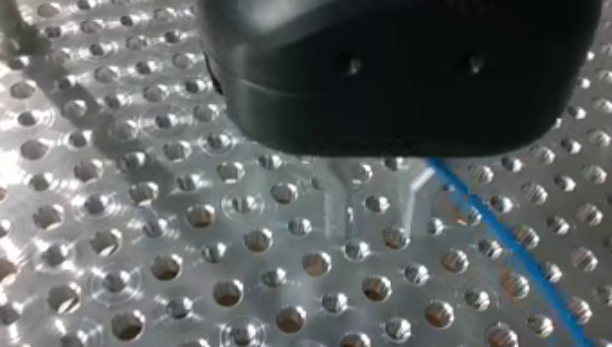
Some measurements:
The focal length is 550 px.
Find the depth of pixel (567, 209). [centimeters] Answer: Pixel (567, 209) sits about 18.9 cm away.
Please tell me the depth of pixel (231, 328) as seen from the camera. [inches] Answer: Roughly 6.1 in from the viewpoint.
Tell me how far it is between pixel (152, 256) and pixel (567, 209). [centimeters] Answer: Best guess: 14.1 cm.
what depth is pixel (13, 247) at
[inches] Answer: Depth: 6.5 in.
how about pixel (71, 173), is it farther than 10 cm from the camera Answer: Yes
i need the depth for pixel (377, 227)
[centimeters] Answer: Pixel (377, 227) sits about 17.9 cm away.
